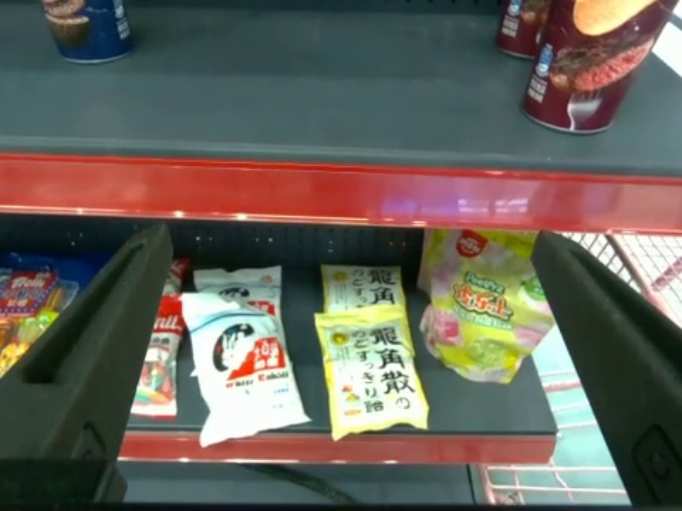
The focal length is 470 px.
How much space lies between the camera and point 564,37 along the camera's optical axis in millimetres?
318

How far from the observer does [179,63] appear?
40.8cm

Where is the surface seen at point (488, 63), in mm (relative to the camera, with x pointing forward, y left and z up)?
(433, -133, 174)

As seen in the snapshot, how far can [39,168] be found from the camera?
11.83 inches

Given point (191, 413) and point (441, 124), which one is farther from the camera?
point (191, 413)

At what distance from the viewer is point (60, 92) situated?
362mm

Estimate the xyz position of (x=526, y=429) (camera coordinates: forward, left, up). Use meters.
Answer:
(0.619, -0.243, -0.230)

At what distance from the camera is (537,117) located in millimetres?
354

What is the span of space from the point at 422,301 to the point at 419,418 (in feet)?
0.66

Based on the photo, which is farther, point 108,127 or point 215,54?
point 215,54

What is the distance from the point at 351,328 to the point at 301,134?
1.333 ft

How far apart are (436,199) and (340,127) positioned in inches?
3.42

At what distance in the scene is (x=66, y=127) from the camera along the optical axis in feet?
1.06

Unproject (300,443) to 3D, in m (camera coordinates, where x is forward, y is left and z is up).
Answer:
(0.589, 0.052, -0.241)

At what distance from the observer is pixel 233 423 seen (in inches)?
22.29

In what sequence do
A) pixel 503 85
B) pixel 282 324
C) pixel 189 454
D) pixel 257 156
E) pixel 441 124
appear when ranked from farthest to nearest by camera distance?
1. pixel 282 324
2. pixel 189 454
3. pixel 503 85
4. pixel 441 124
5. pixel 257 156

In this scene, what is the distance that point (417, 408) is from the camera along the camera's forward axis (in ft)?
1.99

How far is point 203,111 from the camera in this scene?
34.4 cm

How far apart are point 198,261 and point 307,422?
327 mm

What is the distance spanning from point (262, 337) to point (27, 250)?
45.1 cm

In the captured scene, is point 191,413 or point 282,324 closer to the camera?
point 191,413

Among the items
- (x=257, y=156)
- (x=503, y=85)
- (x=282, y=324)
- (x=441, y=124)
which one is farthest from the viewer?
(x=282, y=324)

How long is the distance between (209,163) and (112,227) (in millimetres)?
496
